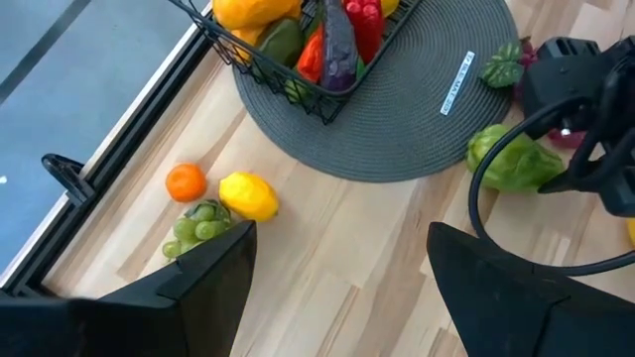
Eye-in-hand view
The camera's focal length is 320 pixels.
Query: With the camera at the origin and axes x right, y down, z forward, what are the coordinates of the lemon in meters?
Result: (-0.073, 0.014, 0.331)
